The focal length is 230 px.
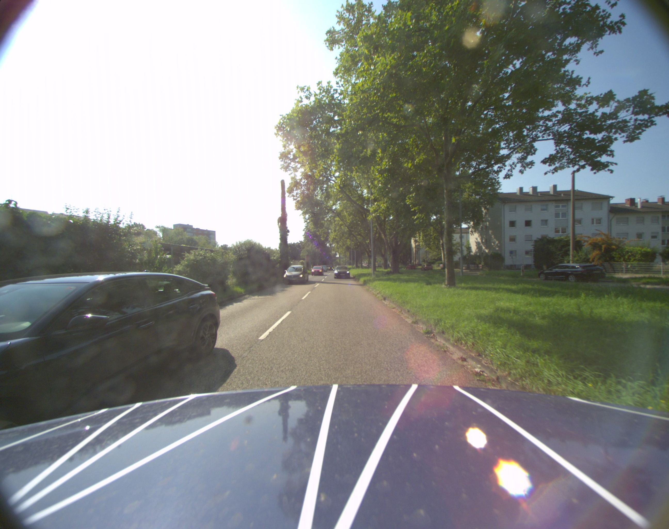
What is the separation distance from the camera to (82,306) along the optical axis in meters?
2.33

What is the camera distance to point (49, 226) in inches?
196

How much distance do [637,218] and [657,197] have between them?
9492 mm

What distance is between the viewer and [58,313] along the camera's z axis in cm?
241

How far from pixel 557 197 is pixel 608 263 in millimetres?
24022

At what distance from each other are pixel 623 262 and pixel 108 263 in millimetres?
37333

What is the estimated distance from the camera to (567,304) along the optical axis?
572 cm

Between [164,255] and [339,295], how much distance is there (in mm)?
7269

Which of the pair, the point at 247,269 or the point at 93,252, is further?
the point at 247,269

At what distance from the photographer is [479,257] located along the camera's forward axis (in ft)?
146

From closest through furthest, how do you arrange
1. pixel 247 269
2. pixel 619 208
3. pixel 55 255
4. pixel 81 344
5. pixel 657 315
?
pixel 81 344, pixel 657 315, pixel 55 255, pixel 247 269, pixel 619 208

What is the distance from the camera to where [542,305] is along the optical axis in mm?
5809

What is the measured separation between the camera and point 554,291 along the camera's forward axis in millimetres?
8227

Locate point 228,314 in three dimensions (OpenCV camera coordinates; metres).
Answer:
(-3.75, 1.64, 8.16)

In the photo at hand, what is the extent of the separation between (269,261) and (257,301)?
33.2 feet

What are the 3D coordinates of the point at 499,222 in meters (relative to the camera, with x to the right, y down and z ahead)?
(31.05, -8.46, 44.64)

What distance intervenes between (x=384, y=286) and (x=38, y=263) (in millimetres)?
10962

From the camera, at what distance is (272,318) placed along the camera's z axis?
25.0 feet

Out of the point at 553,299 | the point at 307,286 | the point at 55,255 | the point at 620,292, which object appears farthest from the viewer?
the point at 307,286

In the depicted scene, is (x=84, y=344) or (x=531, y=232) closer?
(x=84, y=344)

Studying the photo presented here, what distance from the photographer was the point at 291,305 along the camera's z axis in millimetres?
9947

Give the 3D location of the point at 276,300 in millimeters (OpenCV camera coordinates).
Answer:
(-2919, 1613, 11458)
